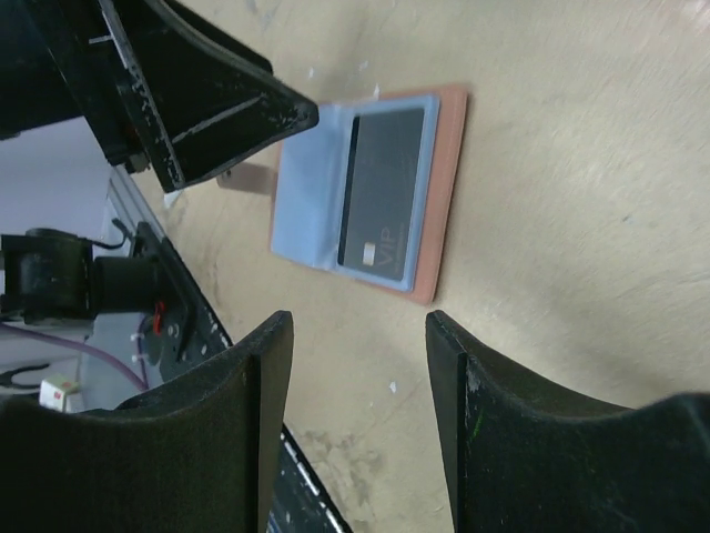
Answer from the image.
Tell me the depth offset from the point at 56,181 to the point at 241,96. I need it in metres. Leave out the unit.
-0.445
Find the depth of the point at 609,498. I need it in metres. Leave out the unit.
0.045
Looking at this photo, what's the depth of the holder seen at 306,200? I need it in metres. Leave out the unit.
0.282
